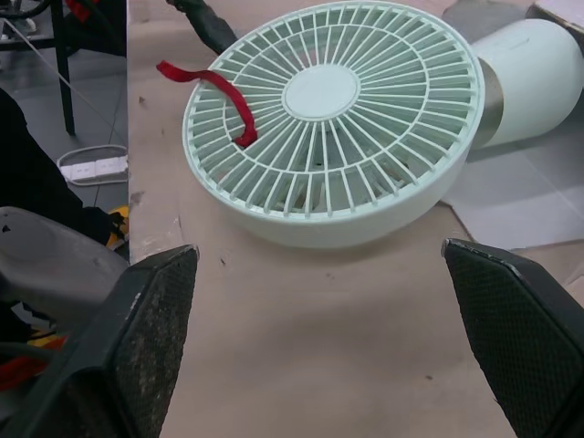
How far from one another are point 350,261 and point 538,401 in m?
0.138

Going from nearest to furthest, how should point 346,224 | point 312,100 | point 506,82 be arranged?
point 346,224
point 312,100
point 506,82

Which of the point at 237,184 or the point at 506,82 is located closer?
the point at 237,184

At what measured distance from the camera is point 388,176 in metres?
0.146

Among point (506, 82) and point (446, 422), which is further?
point (506, 82)

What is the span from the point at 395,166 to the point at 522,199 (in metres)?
0.139

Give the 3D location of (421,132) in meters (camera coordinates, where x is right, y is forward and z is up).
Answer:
(0.056, 0.154, 0.037)

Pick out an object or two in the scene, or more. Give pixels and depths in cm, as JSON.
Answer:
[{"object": "fan", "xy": [332, 118], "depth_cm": 16.4}]

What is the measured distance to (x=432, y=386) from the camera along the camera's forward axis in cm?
15.9

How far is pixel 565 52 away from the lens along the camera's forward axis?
0.679 feet

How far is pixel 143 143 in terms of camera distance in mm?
261

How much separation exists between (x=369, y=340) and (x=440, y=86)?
123mm

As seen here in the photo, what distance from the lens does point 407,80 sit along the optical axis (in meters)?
0.167

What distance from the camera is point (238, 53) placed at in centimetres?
20.0

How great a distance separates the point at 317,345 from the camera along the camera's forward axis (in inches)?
6.67

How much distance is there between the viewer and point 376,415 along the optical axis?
151mm

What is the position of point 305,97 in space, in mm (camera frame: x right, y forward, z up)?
(7, 175, 60)

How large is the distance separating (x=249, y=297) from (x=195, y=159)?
7.5 cm
